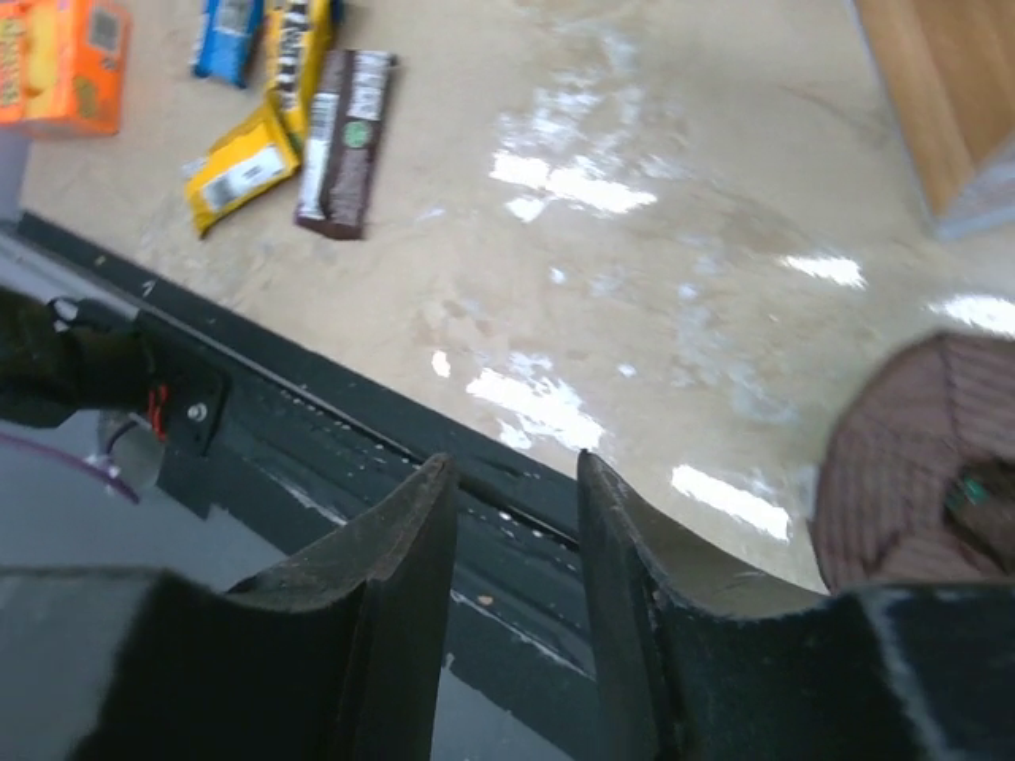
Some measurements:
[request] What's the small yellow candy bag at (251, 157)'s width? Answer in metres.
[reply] Around 0.050 metres
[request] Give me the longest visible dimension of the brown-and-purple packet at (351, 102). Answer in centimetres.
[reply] Around 12.3 centimetres
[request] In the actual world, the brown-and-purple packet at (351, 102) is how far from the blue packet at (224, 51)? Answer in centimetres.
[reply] Around 12.7 centimetres
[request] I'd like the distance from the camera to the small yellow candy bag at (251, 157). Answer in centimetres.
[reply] Around 44.1 centimetres
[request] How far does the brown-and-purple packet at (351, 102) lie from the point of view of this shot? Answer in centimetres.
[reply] Around 41.5 centimetres
